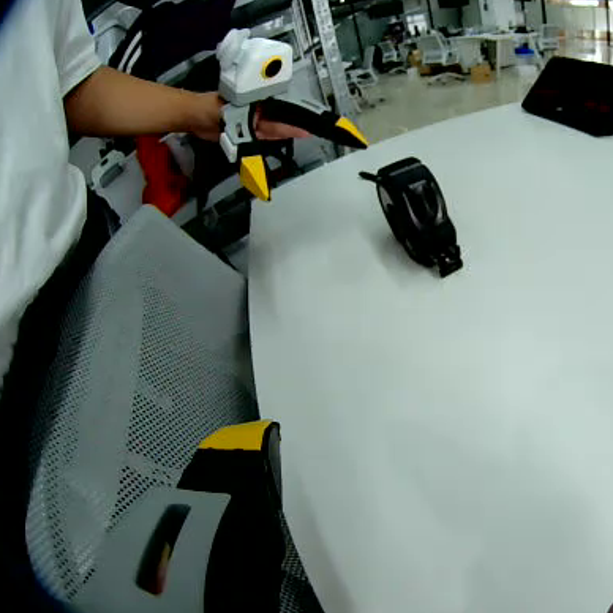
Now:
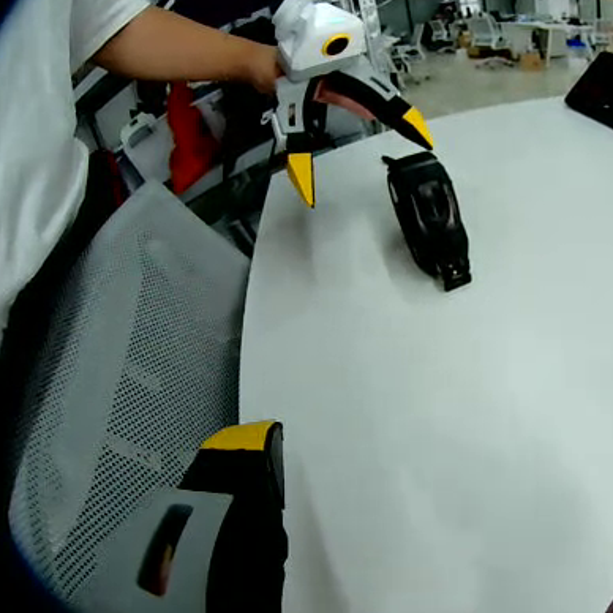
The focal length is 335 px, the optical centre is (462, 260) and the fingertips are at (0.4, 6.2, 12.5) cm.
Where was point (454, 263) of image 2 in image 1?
[445, 251]
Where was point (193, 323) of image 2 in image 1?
[199, 342]
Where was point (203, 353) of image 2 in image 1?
[211, 371]
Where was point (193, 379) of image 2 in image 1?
[205, 398]
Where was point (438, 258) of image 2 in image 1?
[431, 249]
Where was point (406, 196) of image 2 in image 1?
[398, 196]
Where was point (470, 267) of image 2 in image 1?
[460, 254]
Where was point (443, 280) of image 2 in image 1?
[438, 267]
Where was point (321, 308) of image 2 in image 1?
[326, 309]
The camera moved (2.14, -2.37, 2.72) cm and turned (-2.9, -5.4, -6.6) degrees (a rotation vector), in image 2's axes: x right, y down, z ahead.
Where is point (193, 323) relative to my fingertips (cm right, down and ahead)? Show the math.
Match in image 1: (199, 342)
Lens distortion: too large to triangulate
Depth ≈ 22.4 cm
Right of the camera ≈ -24.1 cm
Down from the camera ≈ 5.6 cm
From the fingertips = (right, down, depth) - fingertips = (-24.1, 5.6, 22.4) - (0.4, 6.2, 12.5) = (-24.5, -0.6, 9.9) cm
Between the fingers? no
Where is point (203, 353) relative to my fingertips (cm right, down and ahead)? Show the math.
Match in image 1: (211, 371)
Lens distortion: too large to triangulate
Depth ≈ 21.9 cm
Right of the camera ≈ -22.7 cm
Down from the camera ≈ 8.1 cm
From the fingertips = (right, down, depth) - fingertips = (-22.7, 8.1, 21.9) - (0.4, 6.2, 12.5) = (-23.1, 1.9, 9.4) cm
Between the fingers? no
